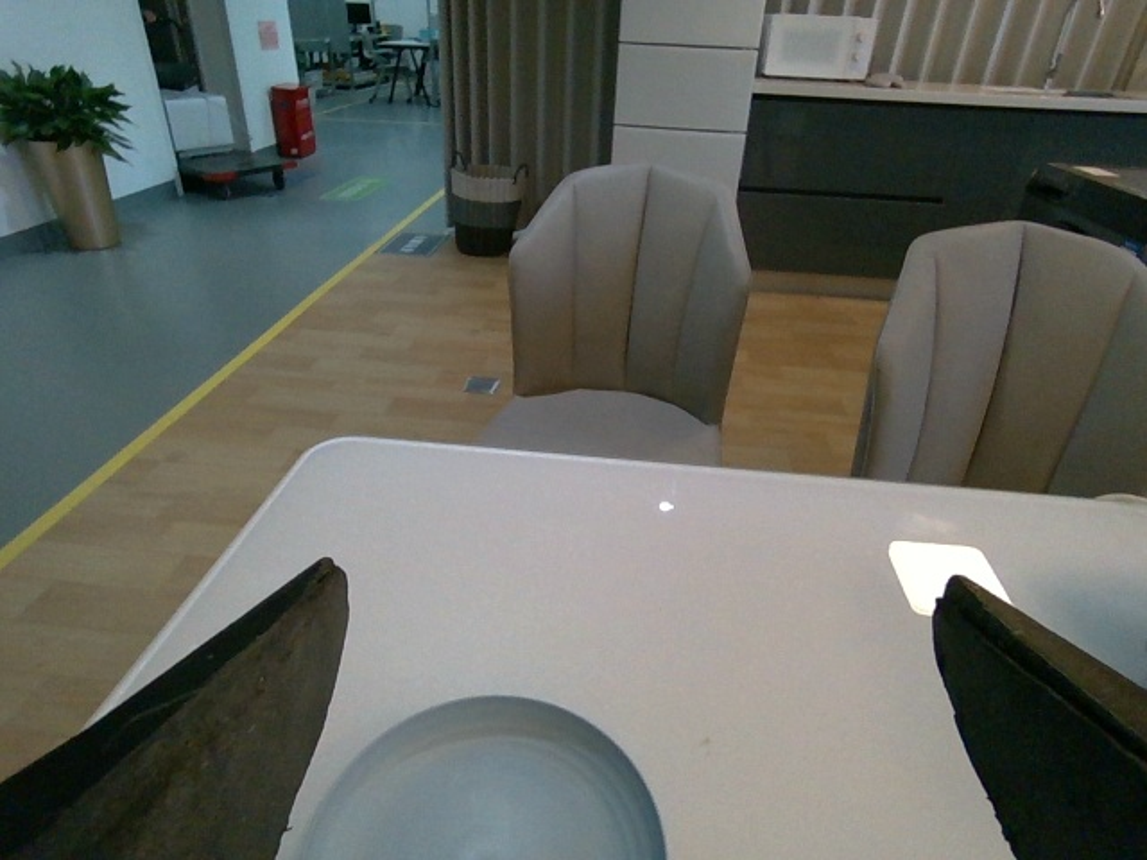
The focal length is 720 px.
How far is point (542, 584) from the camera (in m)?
0.62
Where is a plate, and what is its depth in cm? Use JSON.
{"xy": [488, 778], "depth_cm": 44.8}
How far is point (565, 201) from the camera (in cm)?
119.6
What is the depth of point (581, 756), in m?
0.46
